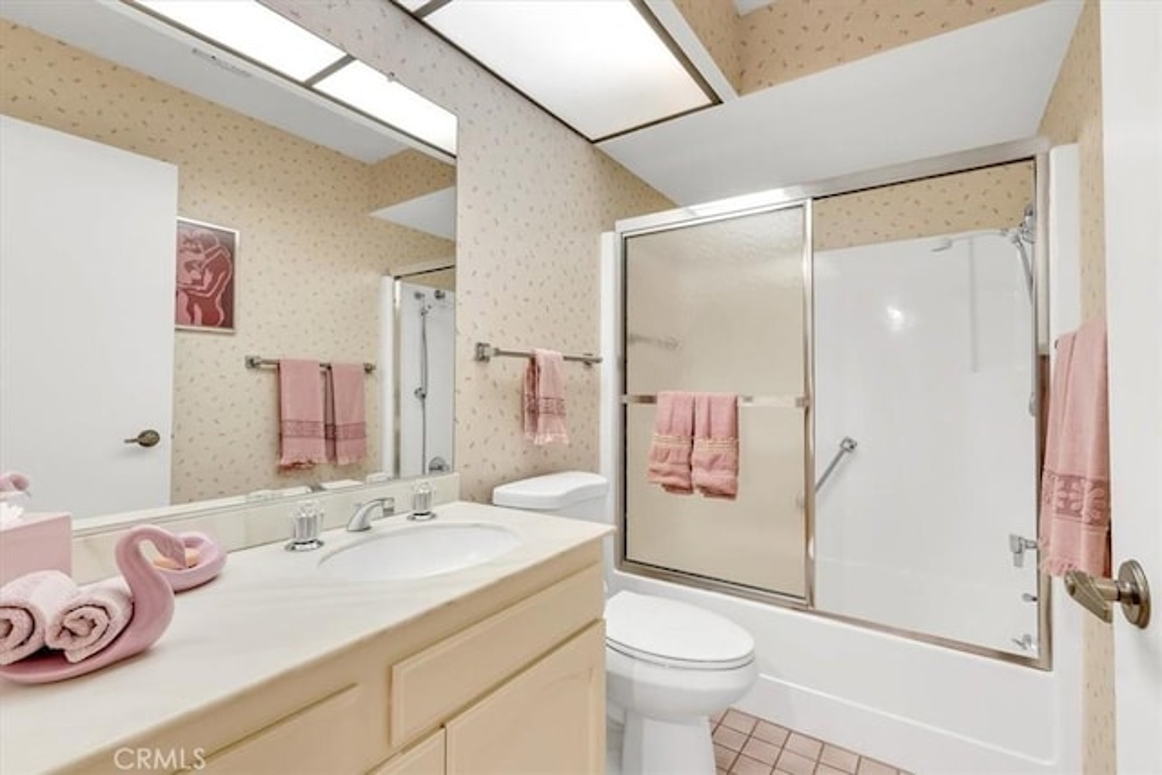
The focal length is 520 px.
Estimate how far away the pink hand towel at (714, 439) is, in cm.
182.6
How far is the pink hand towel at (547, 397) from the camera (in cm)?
178.5
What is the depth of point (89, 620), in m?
0.556
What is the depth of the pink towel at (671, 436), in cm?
191.1
